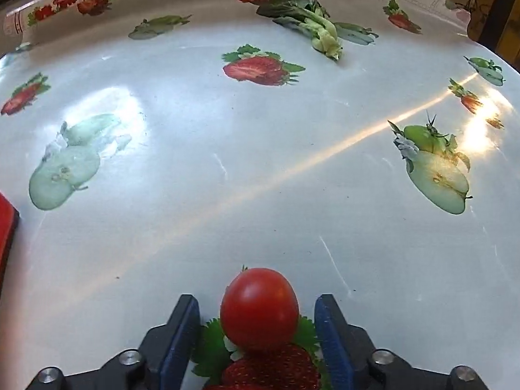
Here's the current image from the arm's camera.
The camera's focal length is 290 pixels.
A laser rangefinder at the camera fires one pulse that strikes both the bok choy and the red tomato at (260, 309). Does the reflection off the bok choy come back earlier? no
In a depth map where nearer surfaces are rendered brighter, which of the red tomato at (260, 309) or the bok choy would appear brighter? the red tomato
